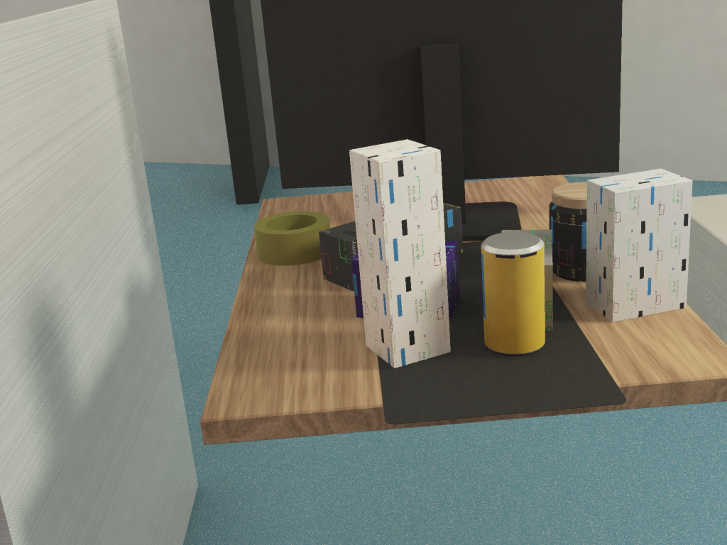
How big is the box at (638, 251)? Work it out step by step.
Physical size ≈ 16.6 cm
Edge pixels: (638, 317), (639, 172)
Size in the image = √((639 − 638)² + (317 − 172)²) = 145 px
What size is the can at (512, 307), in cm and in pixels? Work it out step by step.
Physical size ≈ 13.3 cm
Edge pixels: (512, 232), (513, 355)
Size in the image = √((513 − 512)² + (355 − 232)²) = 123 px
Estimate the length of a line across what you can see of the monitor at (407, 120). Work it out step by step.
Physical size ≈ 52.0 cm
Edge pixels: (274, 120), (619, 120)
Size in the image = 619 − 274 = 345 px
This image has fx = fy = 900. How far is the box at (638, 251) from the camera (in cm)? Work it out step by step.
Distance = focal length × physical size / size in the image = 900 × 16.6 / 145 = 103.0 cm
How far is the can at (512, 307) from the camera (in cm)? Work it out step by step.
Distance = focal length × physical size / size in the image = 900 × 13.3 / 123 = 97.3 cm
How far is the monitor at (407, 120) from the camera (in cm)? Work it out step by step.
Distance = focal length × physical size / size in the image = 900 × 52.0 / 345 = 135.7 cm
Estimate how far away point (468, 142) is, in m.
1.369
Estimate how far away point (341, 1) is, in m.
1.315
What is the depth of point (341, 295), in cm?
117.8
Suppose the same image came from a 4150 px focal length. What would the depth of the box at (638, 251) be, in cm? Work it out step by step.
Distance = focal length × physical size / size in the image = 4150 × 16.6 / 145 = 475.1 cm
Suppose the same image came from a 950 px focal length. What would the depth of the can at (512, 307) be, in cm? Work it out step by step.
Distance = focal length × physical size / size in the image = 950 × 13.3 / 123 = 102.7 cm
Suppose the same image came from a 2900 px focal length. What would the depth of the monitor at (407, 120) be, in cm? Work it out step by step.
Distance = focal length × physical size / size in the image = 2900 × 52.0 / 345 = 437.1 cm
